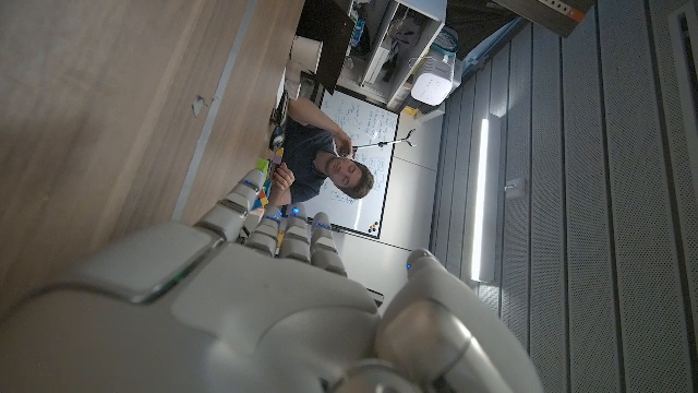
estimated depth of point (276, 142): 93.1 cm
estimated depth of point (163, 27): 14.0 cm
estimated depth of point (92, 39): 10.2 cm
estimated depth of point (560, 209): 140.5 cm
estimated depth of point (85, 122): 10.8 cm
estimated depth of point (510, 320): 152.6 cm
